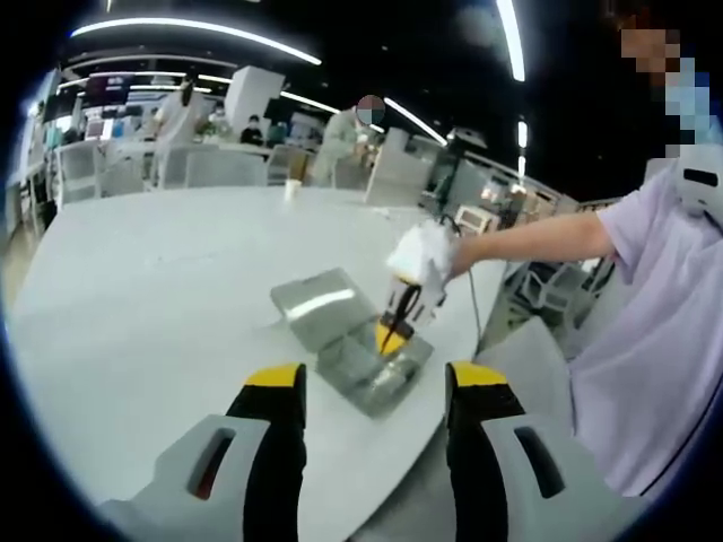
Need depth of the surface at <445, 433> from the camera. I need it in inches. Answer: 11.7 inches
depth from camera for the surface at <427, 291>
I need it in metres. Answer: 0.309 metres
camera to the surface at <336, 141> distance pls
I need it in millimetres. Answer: 1557 millimetres
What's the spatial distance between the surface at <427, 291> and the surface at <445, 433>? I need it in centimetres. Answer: 23.4 centimetres
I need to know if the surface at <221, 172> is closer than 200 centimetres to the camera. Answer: Yes
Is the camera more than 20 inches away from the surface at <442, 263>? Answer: No
